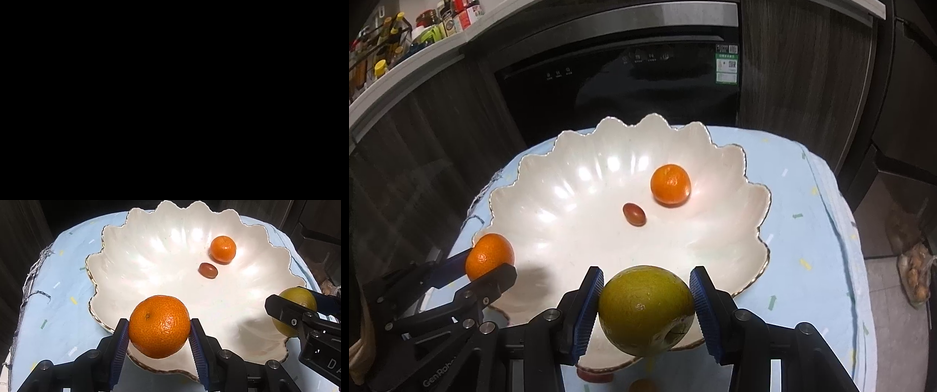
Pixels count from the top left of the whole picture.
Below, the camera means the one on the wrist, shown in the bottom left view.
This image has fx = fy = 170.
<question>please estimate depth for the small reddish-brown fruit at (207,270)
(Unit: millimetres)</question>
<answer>~236mm.</answer>
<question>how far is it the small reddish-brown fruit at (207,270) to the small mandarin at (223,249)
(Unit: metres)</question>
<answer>~0.05m.</answer>
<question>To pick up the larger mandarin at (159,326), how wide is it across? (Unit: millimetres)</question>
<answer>~41mm.</answer>
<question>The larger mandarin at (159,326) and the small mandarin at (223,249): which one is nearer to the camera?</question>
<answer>The larger mandarin.</answer>
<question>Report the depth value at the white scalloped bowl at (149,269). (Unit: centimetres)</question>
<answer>~25cm.</answer>
